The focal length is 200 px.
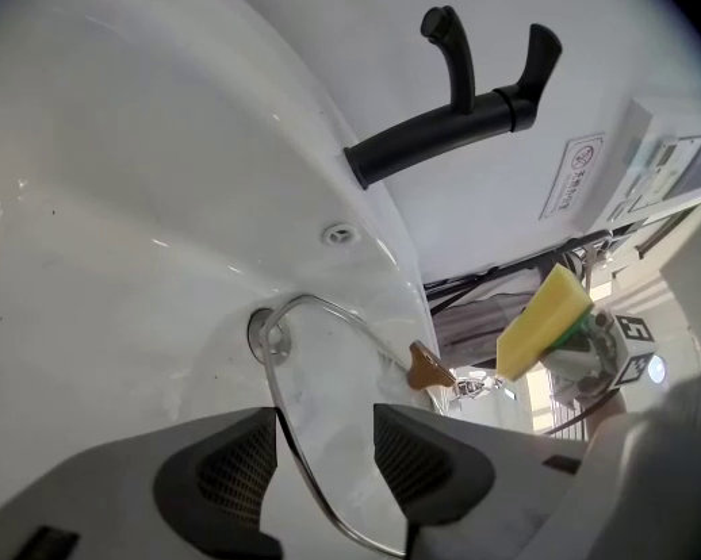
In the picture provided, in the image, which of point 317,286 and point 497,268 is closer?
point 317,286

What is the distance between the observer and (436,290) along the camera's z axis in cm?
65.7

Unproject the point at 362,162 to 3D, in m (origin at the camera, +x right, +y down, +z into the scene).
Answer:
(0.012, -0.103, 0.171)

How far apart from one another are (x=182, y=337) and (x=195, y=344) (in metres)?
0.011

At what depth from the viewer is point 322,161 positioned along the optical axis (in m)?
0.129

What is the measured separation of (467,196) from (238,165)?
397 mm

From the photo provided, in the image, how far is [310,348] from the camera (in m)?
0.235

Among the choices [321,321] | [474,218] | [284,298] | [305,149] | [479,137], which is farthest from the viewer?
[474,218]

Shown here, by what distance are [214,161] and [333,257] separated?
13.5 cm

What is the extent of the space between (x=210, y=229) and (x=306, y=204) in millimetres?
73

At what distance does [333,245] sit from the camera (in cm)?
19.0

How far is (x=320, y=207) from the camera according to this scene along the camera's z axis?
14.9 cm

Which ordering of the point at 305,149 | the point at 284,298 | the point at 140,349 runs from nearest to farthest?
the point at 140,349
the point at 305,149
the point at 284,298

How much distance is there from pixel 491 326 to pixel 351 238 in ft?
2.450

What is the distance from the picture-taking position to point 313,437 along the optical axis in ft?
0.601

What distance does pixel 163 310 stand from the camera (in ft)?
0.315

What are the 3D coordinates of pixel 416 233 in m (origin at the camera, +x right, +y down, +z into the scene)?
(0.139, -0.099, 0.429)

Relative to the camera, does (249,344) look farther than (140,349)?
Yes

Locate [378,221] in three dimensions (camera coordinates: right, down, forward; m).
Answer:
(0.029, -0.062, 0.213)

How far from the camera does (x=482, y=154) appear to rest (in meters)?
0.282

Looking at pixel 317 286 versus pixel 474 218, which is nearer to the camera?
pixel 317 286

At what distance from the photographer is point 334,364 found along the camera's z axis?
261 mm

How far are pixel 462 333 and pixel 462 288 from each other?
6.94 inches
